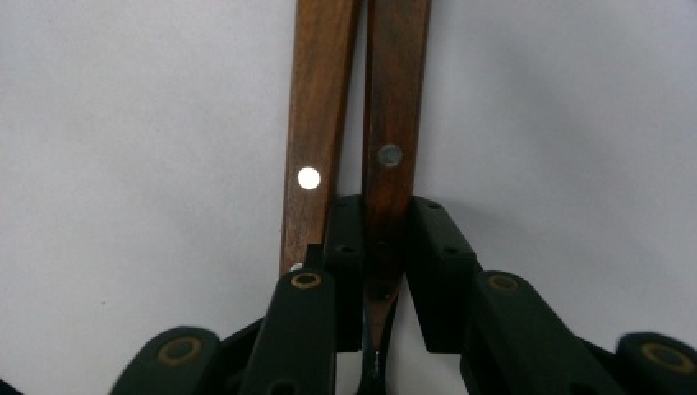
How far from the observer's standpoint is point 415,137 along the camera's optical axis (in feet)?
0.26

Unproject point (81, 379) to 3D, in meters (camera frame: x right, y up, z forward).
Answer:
(-0.093, -0.063, 0.123)

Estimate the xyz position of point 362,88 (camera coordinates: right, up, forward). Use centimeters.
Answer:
(0.3, 2.5, 8.3)

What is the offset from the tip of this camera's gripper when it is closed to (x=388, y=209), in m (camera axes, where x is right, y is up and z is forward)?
(0.001, 0.004, -0.027)

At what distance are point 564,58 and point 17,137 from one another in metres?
0.16

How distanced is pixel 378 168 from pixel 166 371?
5.5cm

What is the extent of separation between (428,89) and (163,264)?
9.6cm

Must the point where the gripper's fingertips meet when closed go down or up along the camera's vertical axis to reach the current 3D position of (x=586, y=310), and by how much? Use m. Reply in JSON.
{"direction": "down", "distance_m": 0.028}

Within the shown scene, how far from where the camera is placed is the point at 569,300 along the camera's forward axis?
109 millimetres

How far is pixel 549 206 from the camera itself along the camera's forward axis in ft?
0.33

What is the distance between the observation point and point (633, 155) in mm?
96

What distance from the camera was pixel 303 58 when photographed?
3.00 inches

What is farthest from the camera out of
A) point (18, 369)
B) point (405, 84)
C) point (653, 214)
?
point (18, 369)

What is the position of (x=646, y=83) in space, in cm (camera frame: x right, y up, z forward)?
(7.8, 3.0, 9.2)

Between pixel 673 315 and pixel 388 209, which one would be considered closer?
pixel 388 209

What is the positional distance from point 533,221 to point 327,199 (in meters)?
0.06

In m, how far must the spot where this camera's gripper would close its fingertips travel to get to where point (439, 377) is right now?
0.06

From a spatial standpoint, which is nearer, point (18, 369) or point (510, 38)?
point (510, 38)

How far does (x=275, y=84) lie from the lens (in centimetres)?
9.8

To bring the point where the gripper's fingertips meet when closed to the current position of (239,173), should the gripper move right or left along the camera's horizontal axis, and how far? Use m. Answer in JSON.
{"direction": "left", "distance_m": 0.041}

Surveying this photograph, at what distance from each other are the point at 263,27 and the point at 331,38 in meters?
0.03

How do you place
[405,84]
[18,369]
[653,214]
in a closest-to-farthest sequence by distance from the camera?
[405,84], [653,214], [18,369]

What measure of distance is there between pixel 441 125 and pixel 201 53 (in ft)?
0.23

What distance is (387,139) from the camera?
0.264 ft

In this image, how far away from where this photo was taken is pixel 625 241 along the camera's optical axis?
0.335ft

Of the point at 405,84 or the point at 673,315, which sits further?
the point at 673,315

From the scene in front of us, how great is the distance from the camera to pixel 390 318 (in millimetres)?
94
